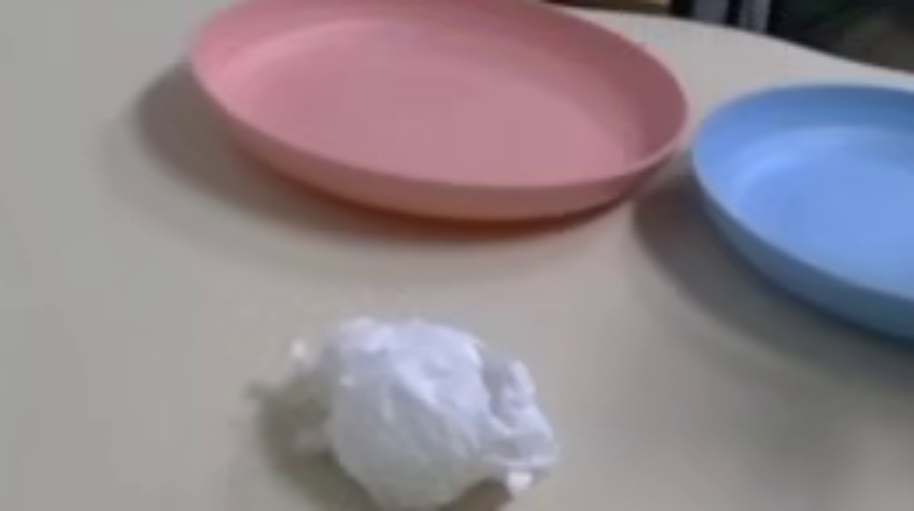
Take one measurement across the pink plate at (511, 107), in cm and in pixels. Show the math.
Physical size ~ 18.2 cm
Edge pixels: (198, 77), (683, 125)
Apparent size = sqrt((683 - 198)**2 + (125 - 77)**2) = 487 px
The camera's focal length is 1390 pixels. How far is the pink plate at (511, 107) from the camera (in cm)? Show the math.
Depth = focal length * physical size / apparent size = 1390 * 18.2 / 487 = 51.9 cm
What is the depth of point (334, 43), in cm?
56.6
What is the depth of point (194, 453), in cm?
35.6
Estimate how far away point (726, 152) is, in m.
0.525
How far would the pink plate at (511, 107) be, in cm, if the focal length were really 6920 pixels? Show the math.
Depth = focal length * physical size / apparent size = 6920 * 18.2 / 487 = 258.6 cm
